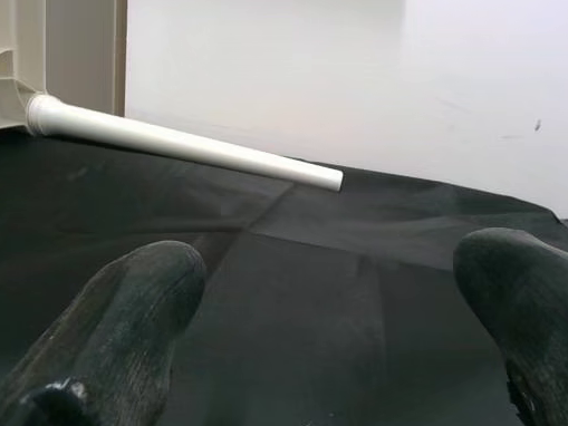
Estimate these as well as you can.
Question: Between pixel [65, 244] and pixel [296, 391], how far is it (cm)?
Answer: Best guess: 18.0 centimetres.

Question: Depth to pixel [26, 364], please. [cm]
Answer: Depth: 6.7 centimetres.

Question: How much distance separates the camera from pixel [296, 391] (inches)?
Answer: Pixel [296, 391] sits about 7.4 inches away.

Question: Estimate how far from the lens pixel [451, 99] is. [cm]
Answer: The camera is 54.4 centimetres from pixel [451, 99].

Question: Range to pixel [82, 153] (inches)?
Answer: The depth is 19.1 inches.

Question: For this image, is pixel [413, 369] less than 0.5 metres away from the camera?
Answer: yes

